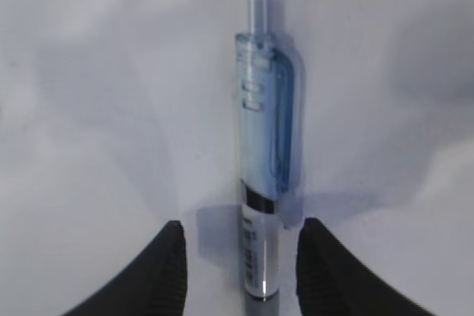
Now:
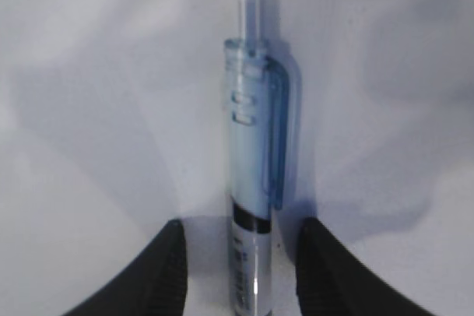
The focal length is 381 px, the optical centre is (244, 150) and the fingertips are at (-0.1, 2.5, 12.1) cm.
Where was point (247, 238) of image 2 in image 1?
[256, 218]
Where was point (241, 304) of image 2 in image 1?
[250, 282]
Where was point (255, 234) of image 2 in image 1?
[264, 214]
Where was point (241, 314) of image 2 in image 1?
[250, 292]
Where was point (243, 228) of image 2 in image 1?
[252, 208]
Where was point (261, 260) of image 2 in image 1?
[269, 239]
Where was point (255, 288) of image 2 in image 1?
[264, 266]
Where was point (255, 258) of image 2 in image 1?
[264, 237]
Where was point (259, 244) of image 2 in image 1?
[267, 224]
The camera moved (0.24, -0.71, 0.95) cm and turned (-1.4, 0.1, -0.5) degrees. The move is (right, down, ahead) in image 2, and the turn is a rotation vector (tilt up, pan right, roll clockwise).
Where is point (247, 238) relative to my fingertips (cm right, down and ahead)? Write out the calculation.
Same point in image 1: (256, 218)
Lens distortion: small
With the camera's turn undone = (256, 218) rotated by (1.4, -0.1, 0.5) degrees = (255, 209)
Shift in y = 209 - 238 = -29 px
Pixels from centre = 209 - 150 = 59 px
Depth = (focal length * move down - pixels from centre * move ahead) / shift = (381 * (-0.71) - 59 * 0.95) / (-29) = (-270.51 - 56.05) / (-29) = -326.56 / (-29) = 11.3 cm
Right of the camera = (x - centre x) * depth / focal length = (247 - 244) * 11.3 / 381 = 0.1 cm
Down from the camera = (y - centre y) * depth / focal length = (238 - 150) * 11.3 / 381 = 2.6 cm
Offset = (right, down, depth) - fingertips = (0.1, 2.6, 11.3) - (-0.1, 2.5, 12.1) = (0.2, 0.1, -0.8) cm
Between the fingers? yes
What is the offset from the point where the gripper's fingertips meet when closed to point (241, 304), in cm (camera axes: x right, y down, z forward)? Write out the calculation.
Same point in image 1: (250, 282)
Lens distortion: small
With the camera's turn undone = (250, 282) rotated by (1.4, -0.1, 0.5) degrees = (248, 272)
Shift in y = 272 - 304 = -32 px
Pixels from centre = 272 - 150 = 122 px
Depth = (focal length * move down - pixels from centre * move ahead) / shift = (381 * (-0.71) - 122 * 0.95) / (-32) = (-270.51 - 115.9) / (-32) = -386.41 / (-32) = 12.1 cm
Right of the camera = (x - centre x) * depth / focal length = (241 - 244) * 12.1 / 381 = -0.1 cm
Down from the camera = (y - centre y) * depth / focal length = (304 - 150) * 12.1 / 381 = 4.9 cm
Offset = (right, down, depth) - fingertips = (-0.1, 4.9, 12.1) - (-0.1, 2.5, 12.1) = (0.0, 2.4, 0.0) cm
Between the fingers? no
